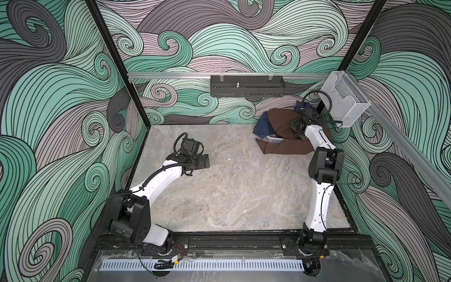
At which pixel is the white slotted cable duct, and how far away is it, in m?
(105, 265), 0.708 m
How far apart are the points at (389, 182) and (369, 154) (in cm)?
14.2
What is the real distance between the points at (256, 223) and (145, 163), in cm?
71.4
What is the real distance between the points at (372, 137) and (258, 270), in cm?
77.0
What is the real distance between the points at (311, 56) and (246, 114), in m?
0.509
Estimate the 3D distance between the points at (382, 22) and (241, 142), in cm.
87.4
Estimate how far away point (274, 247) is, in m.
0.763
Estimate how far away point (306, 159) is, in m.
1.057
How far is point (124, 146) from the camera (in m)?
0.995
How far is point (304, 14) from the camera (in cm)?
78.5
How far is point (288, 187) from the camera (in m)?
0.942
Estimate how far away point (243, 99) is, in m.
1.154
